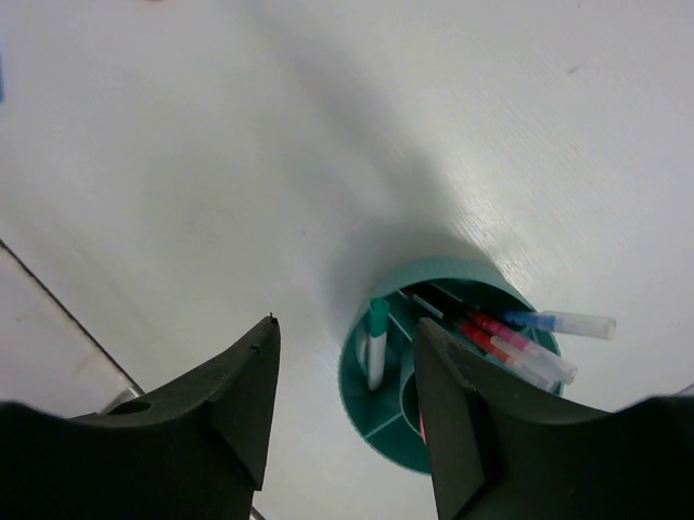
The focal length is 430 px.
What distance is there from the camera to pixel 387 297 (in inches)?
11.52

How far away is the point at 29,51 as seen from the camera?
366mm

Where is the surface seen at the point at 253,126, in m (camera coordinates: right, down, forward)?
(-0.085, -0.117, 0.357)

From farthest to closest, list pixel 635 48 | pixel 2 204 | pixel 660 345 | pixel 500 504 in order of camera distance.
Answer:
pixel 2 204 > pixel 660 345 > pixel 635 48 > pixel 500 504

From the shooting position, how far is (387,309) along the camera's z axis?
27.1 cm

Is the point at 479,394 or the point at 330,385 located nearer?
the point at 479,394

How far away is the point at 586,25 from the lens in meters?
0.31

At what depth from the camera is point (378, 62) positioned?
0.33 meters

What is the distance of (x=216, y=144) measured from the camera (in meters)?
0.36

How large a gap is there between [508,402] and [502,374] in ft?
0.06

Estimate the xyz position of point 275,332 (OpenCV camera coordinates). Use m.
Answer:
(-0.025, 0.021, 0.137)

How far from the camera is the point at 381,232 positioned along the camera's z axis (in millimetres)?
363

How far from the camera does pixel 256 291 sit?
389 millimetres

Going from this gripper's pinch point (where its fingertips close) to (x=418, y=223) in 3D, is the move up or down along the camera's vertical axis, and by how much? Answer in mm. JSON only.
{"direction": "up", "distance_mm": 56}

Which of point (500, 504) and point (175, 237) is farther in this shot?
point (175, 237)

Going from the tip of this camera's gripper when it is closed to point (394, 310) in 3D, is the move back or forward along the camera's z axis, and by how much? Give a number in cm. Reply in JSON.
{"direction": "forward", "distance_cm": 14.0}

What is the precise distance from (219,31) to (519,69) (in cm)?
24.0

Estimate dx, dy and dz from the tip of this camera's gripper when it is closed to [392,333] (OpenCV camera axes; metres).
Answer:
(0.029, 0.026, 0.152)

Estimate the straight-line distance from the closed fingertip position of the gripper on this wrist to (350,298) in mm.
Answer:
230

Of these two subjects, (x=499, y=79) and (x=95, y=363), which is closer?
(x=499, y=79)

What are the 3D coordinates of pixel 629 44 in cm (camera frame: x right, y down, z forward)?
(20.2, -16.2, 31.0)

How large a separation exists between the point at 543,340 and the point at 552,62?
209mm

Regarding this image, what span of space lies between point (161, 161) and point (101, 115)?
2.60 inches

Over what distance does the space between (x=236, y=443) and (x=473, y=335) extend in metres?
0.21

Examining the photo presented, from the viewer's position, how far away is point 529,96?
326 millimetres

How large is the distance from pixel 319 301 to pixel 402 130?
16.3 centimetres

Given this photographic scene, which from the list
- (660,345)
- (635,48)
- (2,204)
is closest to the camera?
(635,48)
